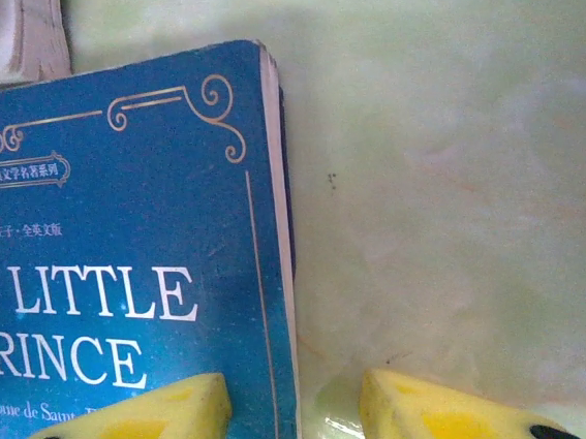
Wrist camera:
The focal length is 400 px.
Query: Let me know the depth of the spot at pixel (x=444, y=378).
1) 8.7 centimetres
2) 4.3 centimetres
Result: 1
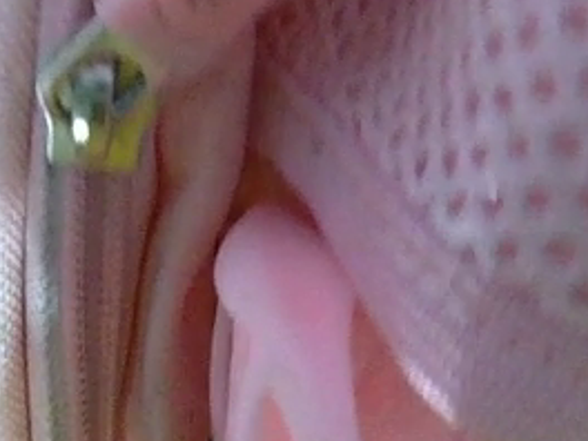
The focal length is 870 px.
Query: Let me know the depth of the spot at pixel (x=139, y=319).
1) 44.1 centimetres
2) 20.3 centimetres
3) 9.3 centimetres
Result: 3
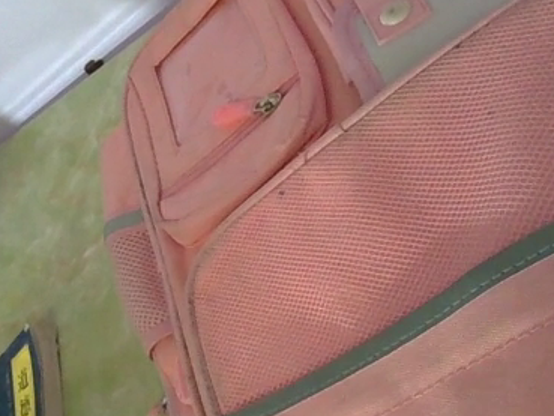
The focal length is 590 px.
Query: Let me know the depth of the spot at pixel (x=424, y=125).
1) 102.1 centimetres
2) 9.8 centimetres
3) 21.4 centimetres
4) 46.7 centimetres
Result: 3
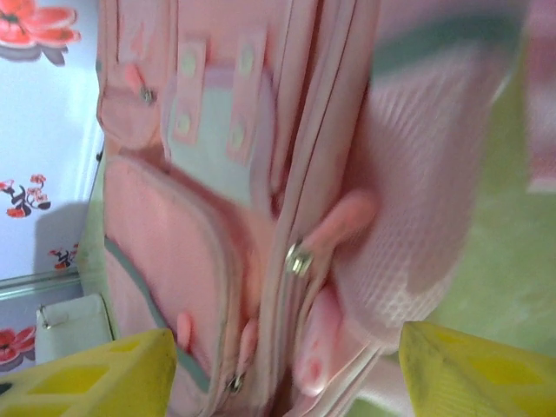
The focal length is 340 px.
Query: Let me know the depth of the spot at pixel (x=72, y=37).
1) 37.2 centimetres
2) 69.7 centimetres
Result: 1
